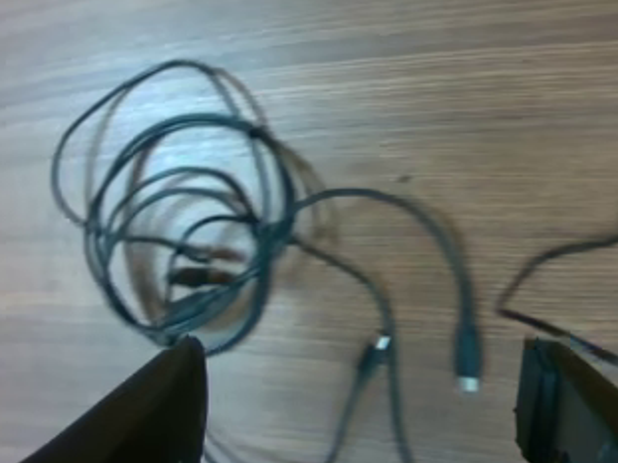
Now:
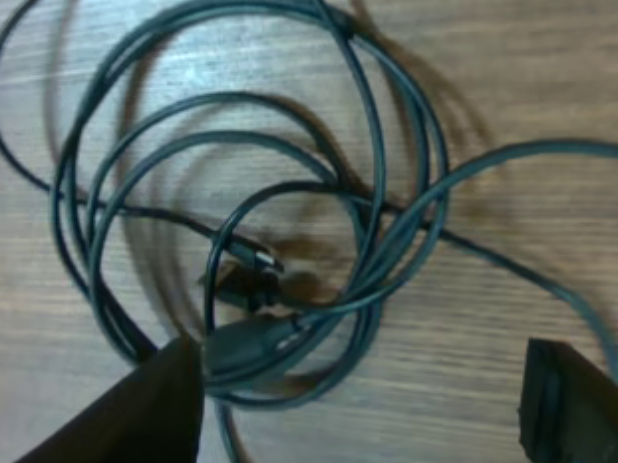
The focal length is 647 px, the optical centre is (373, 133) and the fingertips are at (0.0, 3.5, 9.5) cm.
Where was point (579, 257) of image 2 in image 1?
[369, 258]
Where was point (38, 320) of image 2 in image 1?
[67, 310]
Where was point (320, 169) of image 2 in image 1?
[237, 210]
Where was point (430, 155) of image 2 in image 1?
[290, 199]
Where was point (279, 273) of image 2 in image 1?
[209, 270]
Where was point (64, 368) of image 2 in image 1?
[81, 342]
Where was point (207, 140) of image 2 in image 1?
[176, 193]
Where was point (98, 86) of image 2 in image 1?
[117, 163]
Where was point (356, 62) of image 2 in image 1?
[256, 150]
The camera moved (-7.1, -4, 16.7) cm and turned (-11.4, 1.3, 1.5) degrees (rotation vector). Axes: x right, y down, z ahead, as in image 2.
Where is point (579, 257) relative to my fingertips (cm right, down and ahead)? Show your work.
In image 1: (369, 258)
Lens distortion: small
Without the rotation = (369, 258) rotated by (11.4, -1.3, -1.5) degrees = (356, 128)
Disparity in x = 356 - 579 = -223 px
Pixels from centre = 356 - 373 = -17 px
Depth = (focal length * move right - pixels from centre * move ahead) / disparity = (647 * (-7.1) - (-17) * 16.7) / (-223) = (-4593.7 - (-283.9)) / (-223) = -4309.8 / (-223) = 19.3 cm
Right of the camera = (x - centre x) * depth / focal length = (579 - 373) * 19.3 / 647 = 6.1 cm
Down from the camera = (y - centre y) * depth / focal length = (257 - 133) * 19.3 / 647 = 3.7 cm
Offset = (right, down, depth) - fingertips = (6.1, 3.7, 19.3) - (0.0, 3.5, 9.5) = (6.1, 0.2, 9.8) cm
Would closing now pinch that exact spot? no
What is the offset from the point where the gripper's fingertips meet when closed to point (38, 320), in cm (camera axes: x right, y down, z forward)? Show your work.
In image 1: (67, 310)
Lens distortion: small
Without the rotation = (67, 310) rotated by (11.4, -1.3, -1.5) degrees = (63, 186)
Disparity in y = 186 - 320 = -134 px
Pixels from centre = 186 - 133 = 53 px
Depth = (focal length * move down - pixels from centre * move ahead) / disparity = (647 * (-4) - 53 * 16.7) / (-134) = (-2588 - 885.1) / (-134) = -3473.1 / (-134) = 25.9 cm
Right of the camera ~ -13.5 cm
Down from the camera ~ 7.6 cm
Offset = (right, down, depth) - fingertips = (-13.5, 7.6, 25.9) - (0.0, 3.5, 9.5) = (-13.5, 4.1, 16.4) cm
Would closing now pinch that exact spot? no
